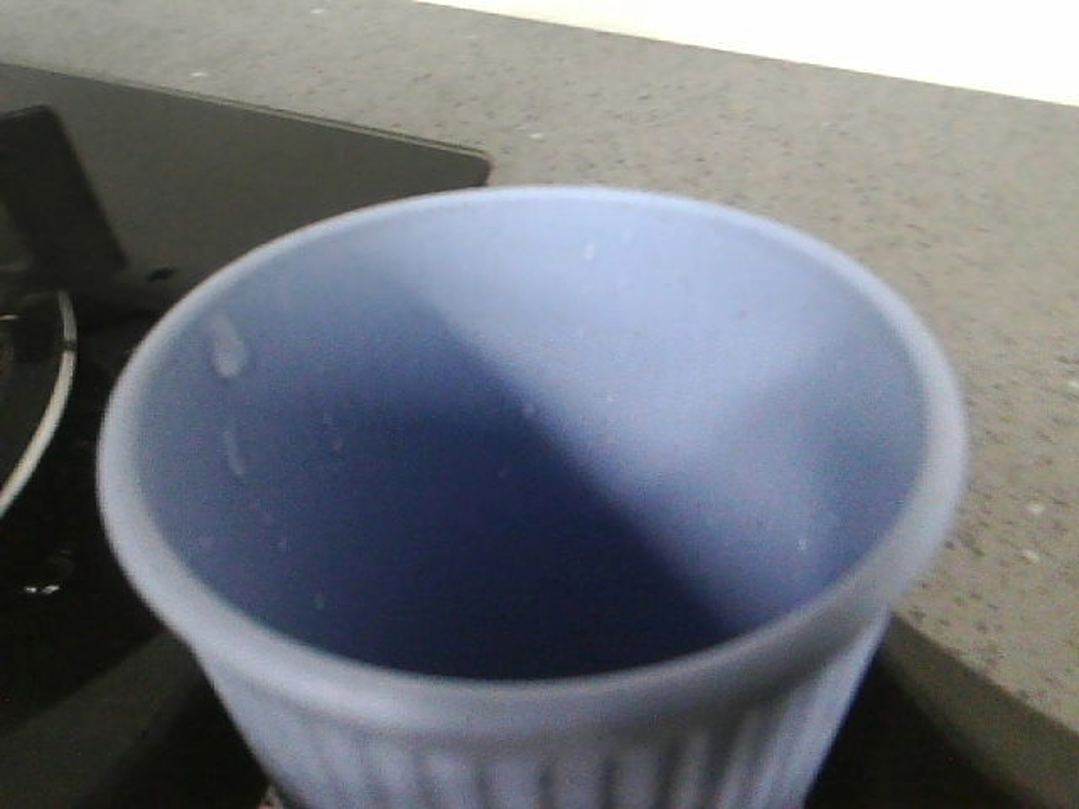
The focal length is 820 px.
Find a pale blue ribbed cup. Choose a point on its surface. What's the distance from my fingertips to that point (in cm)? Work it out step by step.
Where the fingertips would meet: at (550, 610), depth ≈ 11.7 cm
Pale blue ribbed cup: at (523, 498), depth ≈ 12.4 cm
Forward = object depth − fingertip depth = 12.4 − 11.7 = 0.7 cm
Right of the fingertips ≈ -0.4 cm
Down from the fingertips ≈ -1.5 cm
Distance = √(forward² + right² + down²) = √(0.7² + (-0.4)² + (-1.5)²) = 1.7 cm
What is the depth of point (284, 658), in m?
0.055
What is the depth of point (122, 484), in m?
0.069
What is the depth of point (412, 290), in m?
0.108
